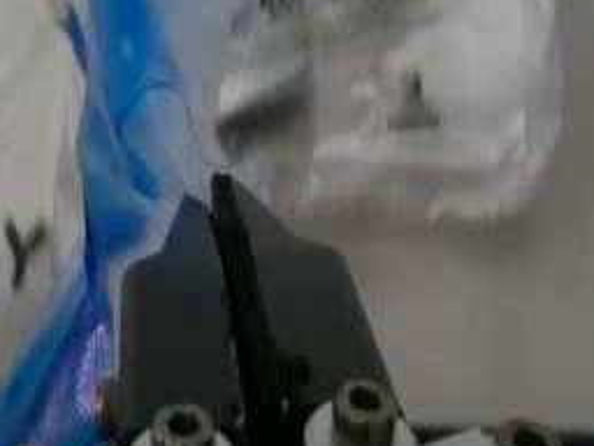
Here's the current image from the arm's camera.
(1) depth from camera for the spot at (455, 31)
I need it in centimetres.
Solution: Approximately 42.0 centimetres.
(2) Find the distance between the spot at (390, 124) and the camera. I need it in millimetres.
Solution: 462 millimetres from the camera.
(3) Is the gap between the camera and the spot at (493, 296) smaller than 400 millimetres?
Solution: nope
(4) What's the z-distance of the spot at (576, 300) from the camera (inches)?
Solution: About 20.3 inches from the camera.
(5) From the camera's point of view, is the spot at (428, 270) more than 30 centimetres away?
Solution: yep
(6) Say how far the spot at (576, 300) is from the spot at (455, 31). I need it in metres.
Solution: ~0.173 metres
